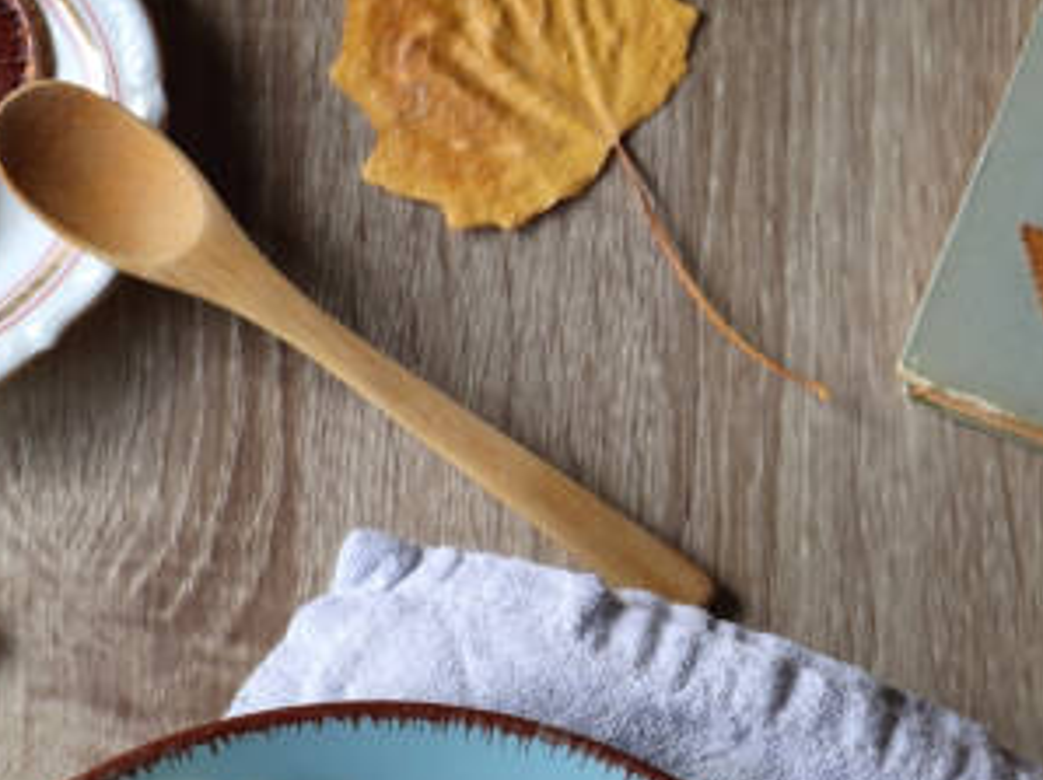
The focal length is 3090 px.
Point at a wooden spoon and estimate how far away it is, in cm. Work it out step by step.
Position in the image: (225, 271)
Edges: (1, 110), (708, 599)
Apparent span = sqrt((708 - 1)^2 + (599 - 110)^2) = 860 px
Actual span ≈ 20.9 cm
Depth = focal length * actual span / apparent span = 3090 * 20.9 / 860 = 75.1 cm
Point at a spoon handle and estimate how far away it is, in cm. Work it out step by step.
Position in the image: (477, 445)
Edges: (239, 288), (705, 606)
Apparent span = sqrt((705 - 239)^2 + (606 - 288)^2) = 564 px
Actual span ≈ 13.7 cm
Depth = focal length * actual span / apparent span = 3090 * 13.7 / 564 = 75.1 cm
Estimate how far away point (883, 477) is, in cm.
76.0
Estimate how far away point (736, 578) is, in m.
0.76
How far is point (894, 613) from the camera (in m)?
0.76
